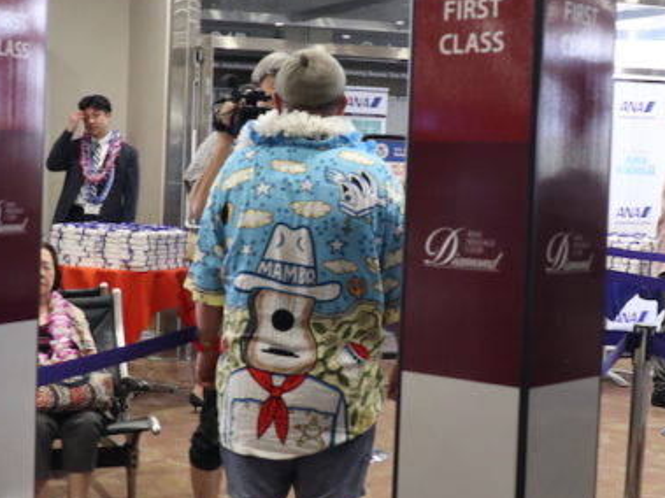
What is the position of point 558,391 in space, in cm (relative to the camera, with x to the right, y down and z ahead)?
(38, 24, 205)

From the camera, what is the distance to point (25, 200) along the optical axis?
8.35 ft

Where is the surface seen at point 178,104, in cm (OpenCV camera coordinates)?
(-103, -96, 801)

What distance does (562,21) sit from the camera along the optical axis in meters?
1.96

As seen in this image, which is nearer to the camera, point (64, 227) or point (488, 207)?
point (488, 207)

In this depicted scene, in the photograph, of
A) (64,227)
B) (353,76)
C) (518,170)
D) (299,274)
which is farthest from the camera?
(353,76)

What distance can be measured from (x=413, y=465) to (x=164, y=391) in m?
4.96

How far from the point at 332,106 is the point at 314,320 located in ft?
1.79

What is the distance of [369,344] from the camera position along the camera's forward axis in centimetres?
292

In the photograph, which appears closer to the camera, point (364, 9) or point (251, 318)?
point (251, 318)

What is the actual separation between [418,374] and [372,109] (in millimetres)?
7061

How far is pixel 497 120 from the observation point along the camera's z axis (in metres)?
1.96

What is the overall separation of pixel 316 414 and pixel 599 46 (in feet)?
3.98

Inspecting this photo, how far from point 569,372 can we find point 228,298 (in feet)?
3.61

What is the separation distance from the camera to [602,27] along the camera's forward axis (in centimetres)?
208

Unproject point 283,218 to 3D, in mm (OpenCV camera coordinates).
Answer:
(-116, -73, 2850)

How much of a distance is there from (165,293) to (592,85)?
4.58 meters

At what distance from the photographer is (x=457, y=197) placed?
202cm

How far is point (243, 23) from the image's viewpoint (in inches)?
368

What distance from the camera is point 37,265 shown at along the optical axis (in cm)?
265

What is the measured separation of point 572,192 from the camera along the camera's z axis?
2.03m

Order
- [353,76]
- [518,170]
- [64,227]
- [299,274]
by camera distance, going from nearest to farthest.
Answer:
1. [518,170]
2. [299,274]
3. [64,227]
4. [353,76]

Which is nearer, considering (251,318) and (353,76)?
(251,318)
